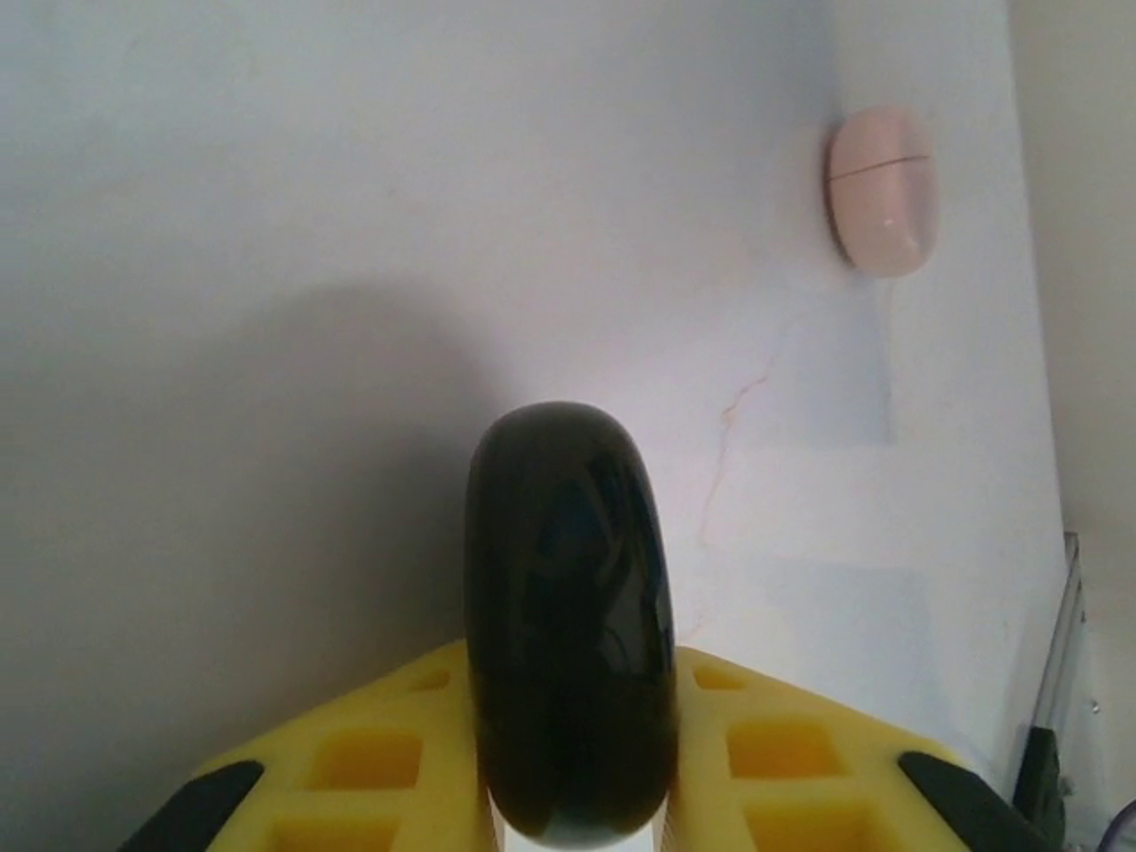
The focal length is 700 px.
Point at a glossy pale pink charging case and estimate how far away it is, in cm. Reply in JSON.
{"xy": [881, 164], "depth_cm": 19.1}
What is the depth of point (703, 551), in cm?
14.6
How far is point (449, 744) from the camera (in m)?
0.065
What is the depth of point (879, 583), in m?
0.223
